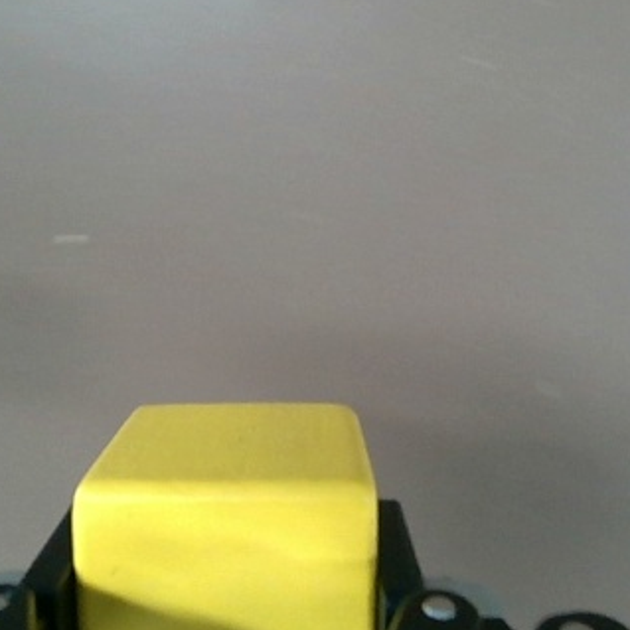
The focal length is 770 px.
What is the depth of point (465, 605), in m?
0.113
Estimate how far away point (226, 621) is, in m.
0.133
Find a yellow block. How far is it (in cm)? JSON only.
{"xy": [224, 516], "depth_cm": 13.2}
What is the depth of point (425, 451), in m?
0.342
